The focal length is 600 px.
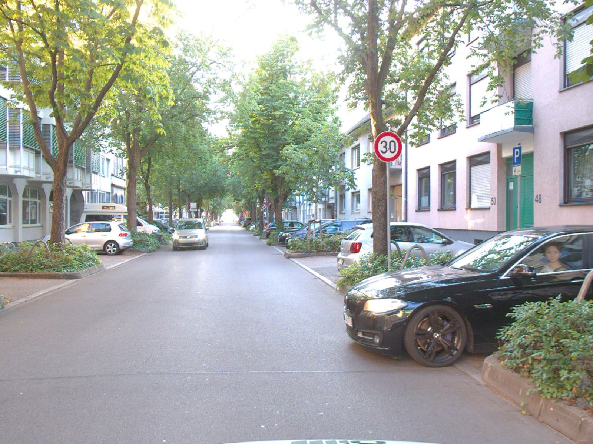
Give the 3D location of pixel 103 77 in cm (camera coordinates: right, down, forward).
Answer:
(-634, -454, 1973)

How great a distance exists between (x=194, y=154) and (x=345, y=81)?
97.5ft

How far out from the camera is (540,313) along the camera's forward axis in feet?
17.7

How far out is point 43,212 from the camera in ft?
117

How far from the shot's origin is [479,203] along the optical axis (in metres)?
22.3

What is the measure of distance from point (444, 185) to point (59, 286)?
55.8 feet

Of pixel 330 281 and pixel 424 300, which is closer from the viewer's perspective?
pixel 424 300

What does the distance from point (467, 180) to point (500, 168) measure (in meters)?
2.77

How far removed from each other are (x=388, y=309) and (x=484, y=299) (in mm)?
1046

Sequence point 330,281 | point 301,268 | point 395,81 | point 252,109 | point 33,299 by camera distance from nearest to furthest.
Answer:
point 33,299 → point 395,81 → point 330,281 → point 301,268 → point 252,109

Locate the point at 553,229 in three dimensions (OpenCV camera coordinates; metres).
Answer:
(3.06, 0.08, 7.08)

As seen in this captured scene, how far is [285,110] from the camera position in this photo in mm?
34479

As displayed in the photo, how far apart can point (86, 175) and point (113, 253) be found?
46.2 ft

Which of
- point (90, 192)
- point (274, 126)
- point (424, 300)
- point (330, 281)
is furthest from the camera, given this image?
point (90, 192)

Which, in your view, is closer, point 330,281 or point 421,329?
point 421,329

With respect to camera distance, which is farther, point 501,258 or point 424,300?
point 501,258

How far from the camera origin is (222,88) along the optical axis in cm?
3106

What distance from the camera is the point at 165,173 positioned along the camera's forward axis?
42.4 metres

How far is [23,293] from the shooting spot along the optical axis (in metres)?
13.2

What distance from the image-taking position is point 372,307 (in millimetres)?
6835

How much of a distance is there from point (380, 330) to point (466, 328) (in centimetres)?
91

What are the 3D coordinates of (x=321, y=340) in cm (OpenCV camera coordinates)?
(32, 146, 777)

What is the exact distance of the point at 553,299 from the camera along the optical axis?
544cm
